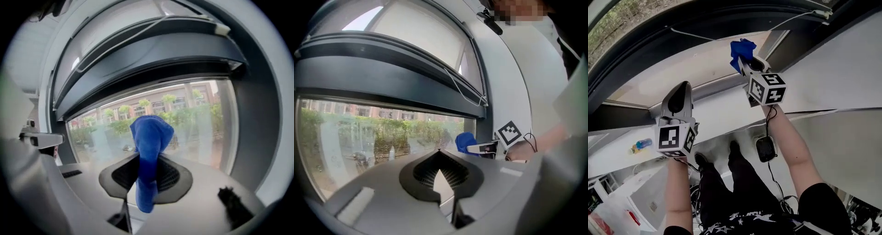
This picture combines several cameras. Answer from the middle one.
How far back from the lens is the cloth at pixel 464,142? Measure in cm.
25.4 centimetres, roughly.
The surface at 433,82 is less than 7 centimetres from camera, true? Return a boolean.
false
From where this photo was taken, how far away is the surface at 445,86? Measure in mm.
It's roughly 184 millimetres from the lens.
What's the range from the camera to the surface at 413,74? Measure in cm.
The surface at 413,74 sits about 12.5 centimetres away.
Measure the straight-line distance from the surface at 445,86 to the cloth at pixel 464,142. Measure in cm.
It's about 21.4 centimetres.
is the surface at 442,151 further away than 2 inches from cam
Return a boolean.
true
